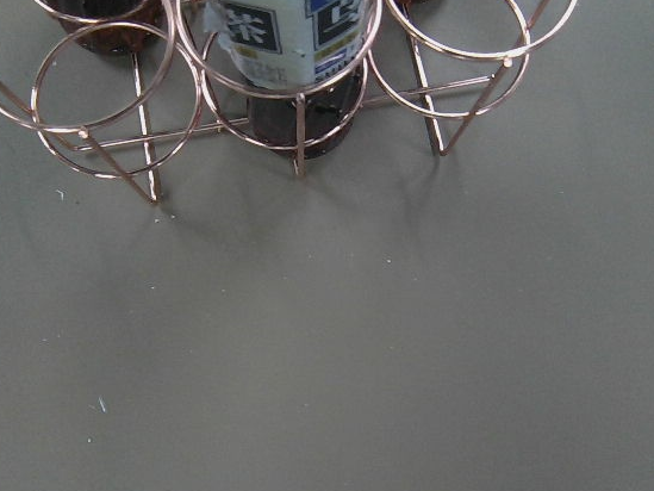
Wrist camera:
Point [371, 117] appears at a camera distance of 35.4 centimeters.
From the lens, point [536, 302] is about 33.5 centimeters away.
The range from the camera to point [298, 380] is 32.0 centimeters.
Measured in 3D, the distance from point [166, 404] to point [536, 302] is 22.6 centimeters.
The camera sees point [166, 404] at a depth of 31.5 centimeters.
